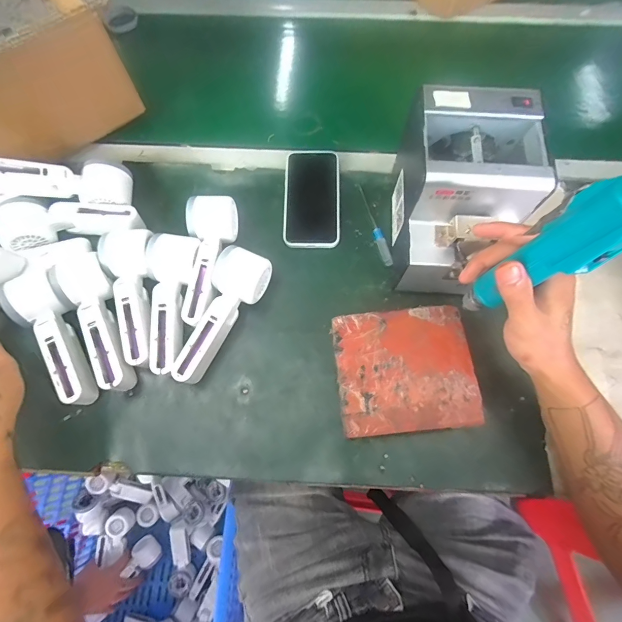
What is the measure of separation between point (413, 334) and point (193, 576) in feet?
3.097

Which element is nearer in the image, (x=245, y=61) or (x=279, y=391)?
(x=279, y=391)

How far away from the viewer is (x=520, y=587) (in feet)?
1.517

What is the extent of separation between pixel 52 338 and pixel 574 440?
0.544m

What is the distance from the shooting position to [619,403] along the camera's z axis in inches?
16.22

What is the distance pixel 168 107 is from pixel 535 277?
124.7 cm

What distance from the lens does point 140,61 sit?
105.8 cm

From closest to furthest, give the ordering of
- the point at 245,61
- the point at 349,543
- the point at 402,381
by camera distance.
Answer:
the point at 402,381 < the point at 349,543 < the point at 245,61

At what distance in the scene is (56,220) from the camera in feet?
1.493

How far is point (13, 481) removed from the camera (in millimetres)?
296

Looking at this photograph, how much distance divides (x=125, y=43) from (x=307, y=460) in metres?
1.224

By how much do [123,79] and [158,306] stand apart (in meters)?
0.331

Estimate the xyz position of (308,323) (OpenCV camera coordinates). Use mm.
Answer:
(-3, 16, 448)

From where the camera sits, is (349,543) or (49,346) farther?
(349,543)

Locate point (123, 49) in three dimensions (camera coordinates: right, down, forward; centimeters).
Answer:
(-53.4, -74.4, 103.0)

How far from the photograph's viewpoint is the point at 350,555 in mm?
476

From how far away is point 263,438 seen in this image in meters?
0.405

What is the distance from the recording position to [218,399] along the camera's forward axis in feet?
1.372

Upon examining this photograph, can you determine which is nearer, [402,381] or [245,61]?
[402,381]

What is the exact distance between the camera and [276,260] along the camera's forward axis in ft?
1.555

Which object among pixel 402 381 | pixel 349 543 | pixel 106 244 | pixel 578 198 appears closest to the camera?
pixel 578 198

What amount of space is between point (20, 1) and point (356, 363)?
0.783 m

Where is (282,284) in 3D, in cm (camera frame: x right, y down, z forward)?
(-3.7, -3.3, 46.2)
